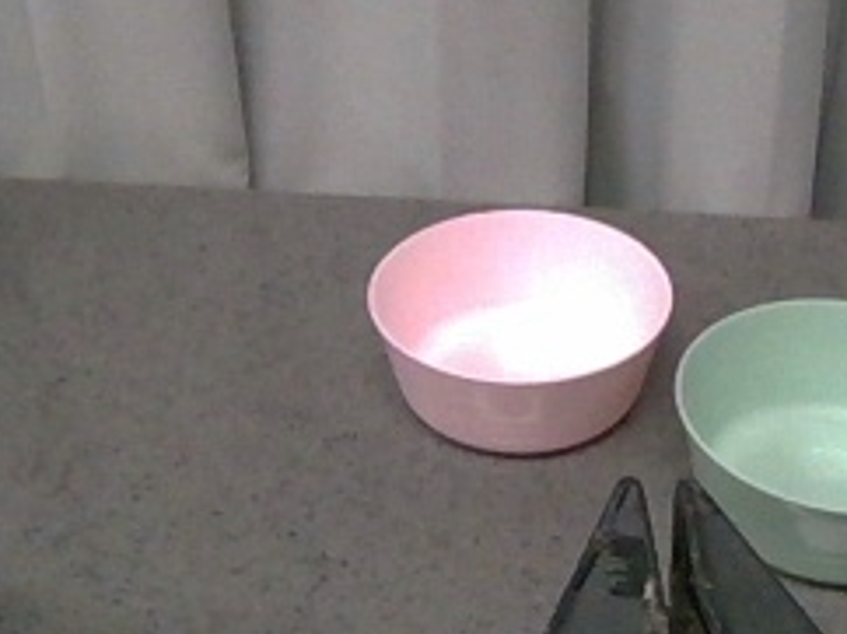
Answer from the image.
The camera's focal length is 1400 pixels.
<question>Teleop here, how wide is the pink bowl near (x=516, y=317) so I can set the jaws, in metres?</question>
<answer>~0.111 m</answer>
